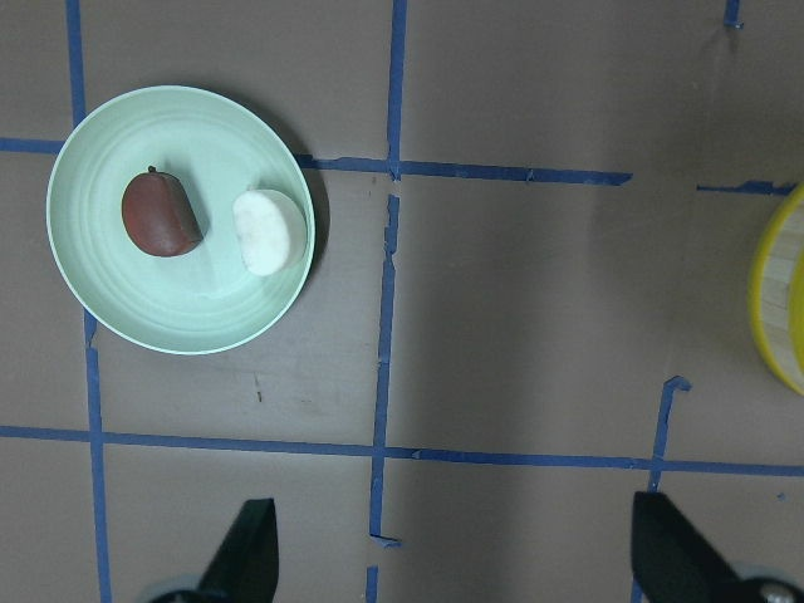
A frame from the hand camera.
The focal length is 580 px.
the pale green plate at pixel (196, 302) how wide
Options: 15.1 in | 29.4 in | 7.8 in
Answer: 7.8 in
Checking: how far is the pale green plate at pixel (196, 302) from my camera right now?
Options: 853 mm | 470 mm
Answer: 470 mm
